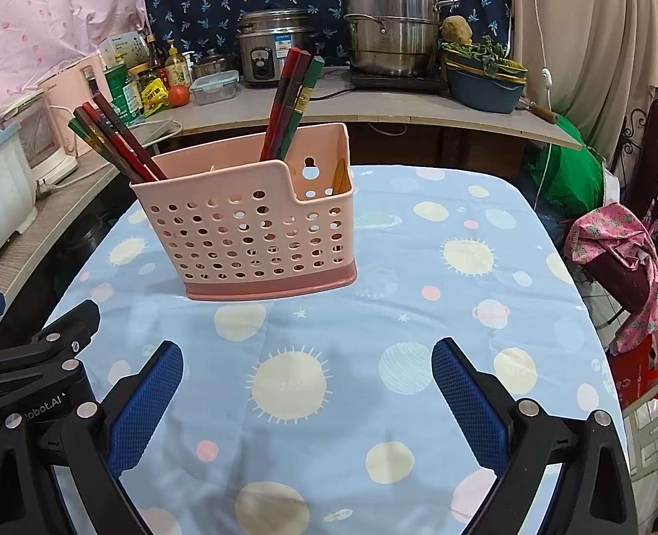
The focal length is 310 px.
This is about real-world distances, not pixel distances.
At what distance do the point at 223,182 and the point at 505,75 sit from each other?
728 mm

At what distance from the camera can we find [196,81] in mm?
780

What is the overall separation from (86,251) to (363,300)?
2.025 ft

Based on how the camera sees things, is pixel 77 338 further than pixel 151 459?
No

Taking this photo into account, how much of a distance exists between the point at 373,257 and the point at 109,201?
0.646m

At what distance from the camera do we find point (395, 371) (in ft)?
0.788

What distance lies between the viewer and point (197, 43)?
939mm

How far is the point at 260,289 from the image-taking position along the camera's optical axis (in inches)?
11.84

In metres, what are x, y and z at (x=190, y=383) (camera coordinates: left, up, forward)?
(0.121, -0.105, 0.240)

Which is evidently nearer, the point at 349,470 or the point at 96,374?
the point at 349,470

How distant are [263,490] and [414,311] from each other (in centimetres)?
20.2

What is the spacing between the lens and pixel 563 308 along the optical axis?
26.6 cm

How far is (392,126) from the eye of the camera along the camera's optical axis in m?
0.701

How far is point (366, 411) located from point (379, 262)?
162mm

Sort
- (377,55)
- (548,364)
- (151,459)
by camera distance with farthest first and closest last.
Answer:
(377,55) > (548,364) > (151,459)

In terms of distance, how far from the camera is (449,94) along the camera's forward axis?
2.443ft

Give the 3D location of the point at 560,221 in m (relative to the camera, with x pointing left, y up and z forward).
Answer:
(-0.787, 0.147, 0.817)

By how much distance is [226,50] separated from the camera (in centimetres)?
98.1

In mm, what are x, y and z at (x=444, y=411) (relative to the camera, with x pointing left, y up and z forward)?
(-92, -113, 212)

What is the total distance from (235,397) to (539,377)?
26.8 cm

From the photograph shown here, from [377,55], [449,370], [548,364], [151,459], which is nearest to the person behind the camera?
[449,370]

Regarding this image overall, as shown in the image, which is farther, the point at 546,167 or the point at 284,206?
the point at 546,167

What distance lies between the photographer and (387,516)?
0.159 meters
